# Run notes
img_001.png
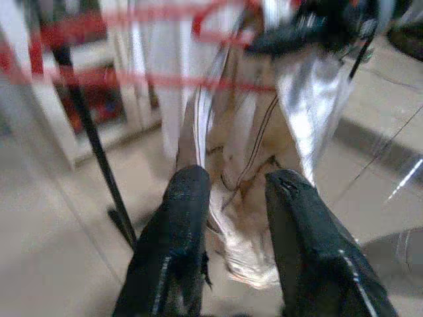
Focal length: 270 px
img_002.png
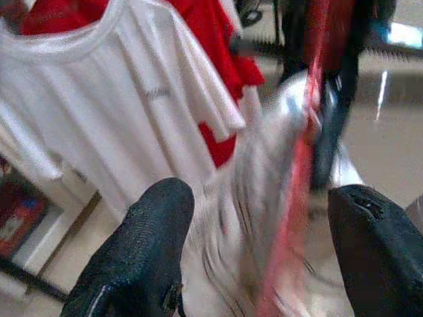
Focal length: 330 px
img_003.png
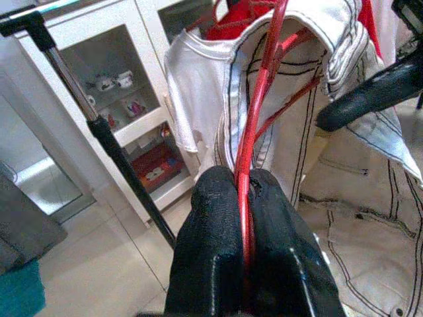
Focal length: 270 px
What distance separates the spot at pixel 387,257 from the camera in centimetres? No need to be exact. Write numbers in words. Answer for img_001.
forty-four centimetres
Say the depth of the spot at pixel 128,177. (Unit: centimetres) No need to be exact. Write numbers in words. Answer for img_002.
seventy-four centimetres
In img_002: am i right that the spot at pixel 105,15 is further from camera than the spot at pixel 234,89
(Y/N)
N
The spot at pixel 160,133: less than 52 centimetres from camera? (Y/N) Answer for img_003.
N
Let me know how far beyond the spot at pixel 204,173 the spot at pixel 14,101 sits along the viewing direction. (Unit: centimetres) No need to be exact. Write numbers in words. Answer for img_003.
ninety-eight centimetres
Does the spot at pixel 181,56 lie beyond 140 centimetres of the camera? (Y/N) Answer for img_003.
N
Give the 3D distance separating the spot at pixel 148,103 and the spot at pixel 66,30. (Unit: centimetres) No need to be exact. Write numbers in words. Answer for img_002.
eighteen centimetres
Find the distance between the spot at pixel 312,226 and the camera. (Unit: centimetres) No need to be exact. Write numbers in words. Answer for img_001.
seven centimetres
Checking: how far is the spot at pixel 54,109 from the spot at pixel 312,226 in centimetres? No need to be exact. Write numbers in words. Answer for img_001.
one hundred seven centimetres
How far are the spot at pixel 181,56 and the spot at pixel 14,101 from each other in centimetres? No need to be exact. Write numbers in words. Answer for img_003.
eighty-six centimetres
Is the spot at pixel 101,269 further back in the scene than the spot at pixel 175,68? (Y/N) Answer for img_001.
Y
